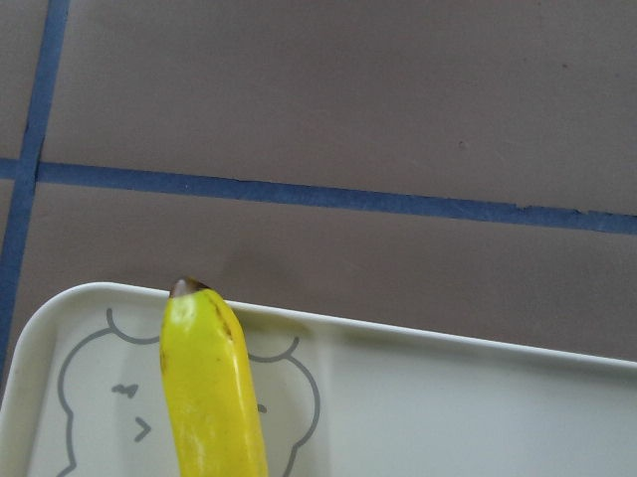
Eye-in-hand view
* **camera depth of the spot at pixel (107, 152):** 21.9 centimeters
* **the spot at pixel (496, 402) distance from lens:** 20.8 centimeters
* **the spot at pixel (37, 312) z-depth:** 19.3 centimeters
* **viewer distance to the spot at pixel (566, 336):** 21.6 centimeters
